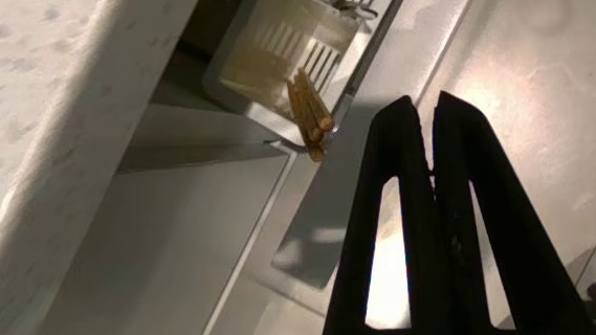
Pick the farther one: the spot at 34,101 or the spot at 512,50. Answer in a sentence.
I'd go with the spot at 512,50.
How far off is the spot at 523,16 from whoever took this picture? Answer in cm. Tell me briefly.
91.4 cm.
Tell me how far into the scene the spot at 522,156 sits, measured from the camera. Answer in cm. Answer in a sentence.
I'd say 93.1 cm.
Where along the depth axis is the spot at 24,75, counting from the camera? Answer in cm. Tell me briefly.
13.8 cm.
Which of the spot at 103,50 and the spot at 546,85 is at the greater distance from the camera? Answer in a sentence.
That would be the spot at 546,85.
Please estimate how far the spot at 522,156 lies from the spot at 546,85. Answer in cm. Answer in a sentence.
They're about 10.6 cm apart.
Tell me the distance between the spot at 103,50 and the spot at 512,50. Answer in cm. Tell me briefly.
86.7 cm
